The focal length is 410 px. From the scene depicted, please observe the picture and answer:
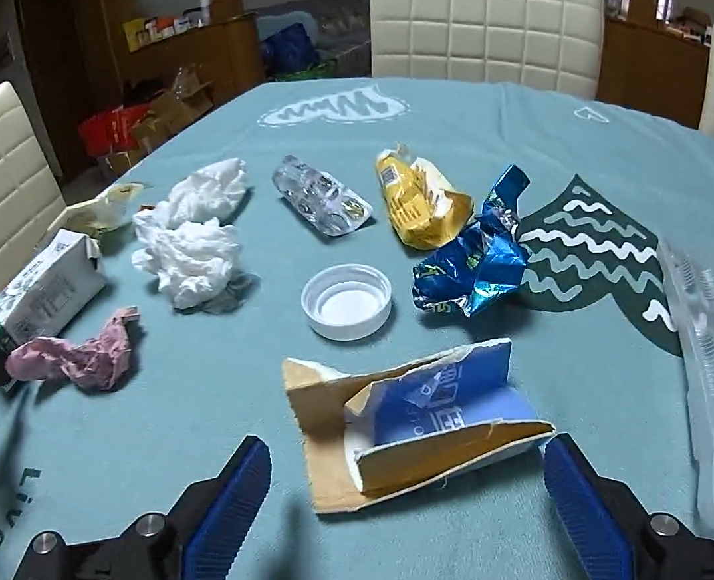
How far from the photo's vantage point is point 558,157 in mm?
303

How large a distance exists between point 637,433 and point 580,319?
6.3cm

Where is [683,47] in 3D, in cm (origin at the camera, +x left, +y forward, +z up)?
(-133.5, 111.5, 113.2)

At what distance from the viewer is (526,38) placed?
1.810 feet

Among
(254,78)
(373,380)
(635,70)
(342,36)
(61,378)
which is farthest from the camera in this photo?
(342,36)

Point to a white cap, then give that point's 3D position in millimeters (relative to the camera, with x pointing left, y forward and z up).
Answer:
(346, 302), at (5, 195, -6)

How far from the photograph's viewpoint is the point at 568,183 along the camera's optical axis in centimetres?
26.8

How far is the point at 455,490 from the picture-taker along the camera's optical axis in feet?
0.404

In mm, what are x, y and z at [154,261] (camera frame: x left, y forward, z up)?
(114, 211, 19)

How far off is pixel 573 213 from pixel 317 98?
1.187ft

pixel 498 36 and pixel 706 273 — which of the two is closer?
pixel 706 273

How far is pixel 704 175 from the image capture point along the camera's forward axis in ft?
0.936

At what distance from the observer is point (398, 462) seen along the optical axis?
0.371 feet

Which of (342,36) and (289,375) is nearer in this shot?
(289,375)

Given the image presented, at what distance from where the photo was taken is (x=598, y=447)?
12.4 cm

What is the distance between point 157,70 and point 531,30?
2.345m

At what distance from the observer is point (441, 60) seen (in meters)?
0.626

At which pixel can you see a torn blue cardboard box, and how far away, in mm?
[428,418], 139 mm

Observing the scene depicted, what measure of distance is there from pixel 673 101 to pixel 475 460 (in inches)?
79.27
